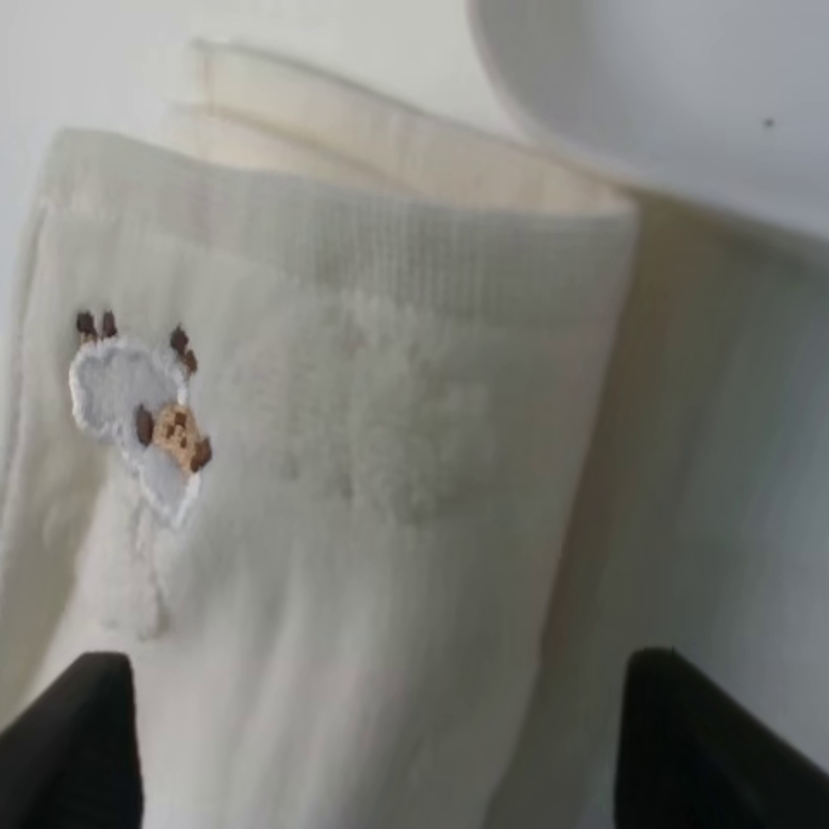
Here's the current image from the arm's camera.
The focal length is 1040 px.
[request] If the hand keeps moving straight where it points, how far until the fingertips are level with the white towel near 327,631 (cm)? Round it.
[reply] Approx. 3 cm
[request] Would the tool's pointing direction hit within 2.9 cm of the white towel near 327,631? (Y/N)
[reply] Y
